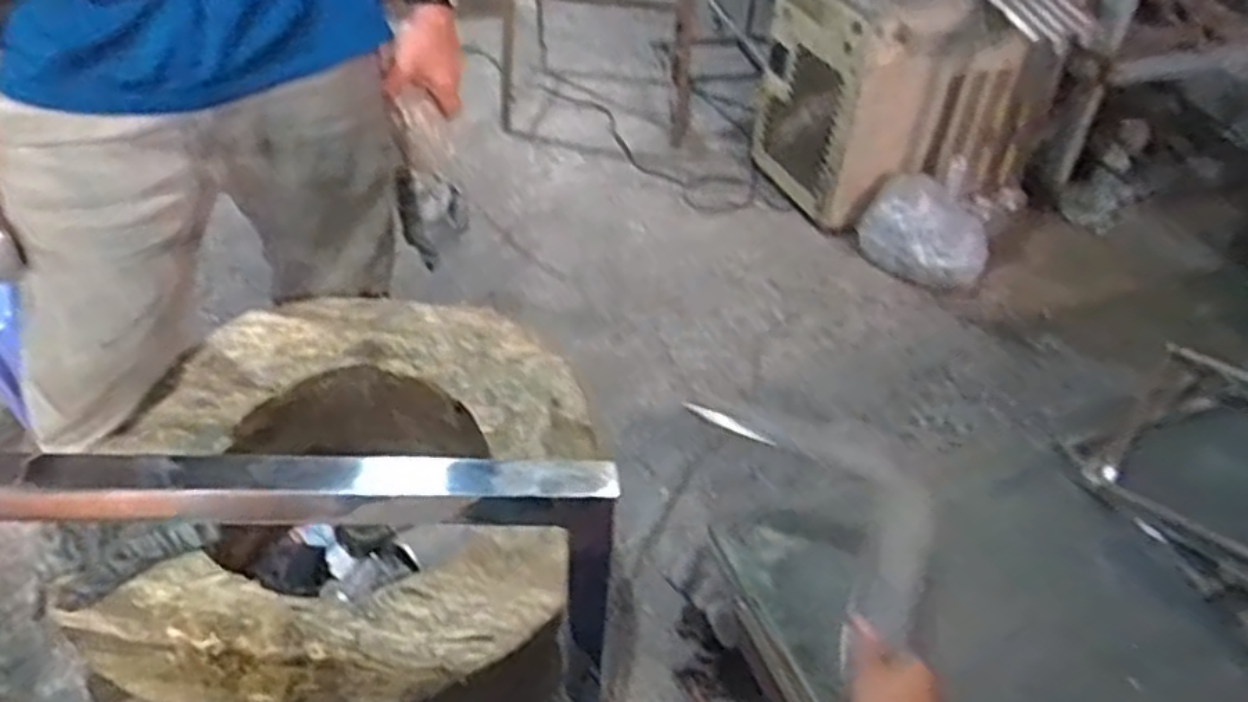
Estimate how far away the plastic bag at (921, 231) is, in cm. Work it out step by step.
Opposite edges: (869, 201), (980, 277)
True size ~ 27.5 cm
Size in the image = sqrt((980 - 869)**2 + (277 - 201)**2) = 135 px
Focal length ~ 890 px
Distance from the camera = focal length * true size / size in the image = 890 * 27.5 / 135 = 181.3 cm
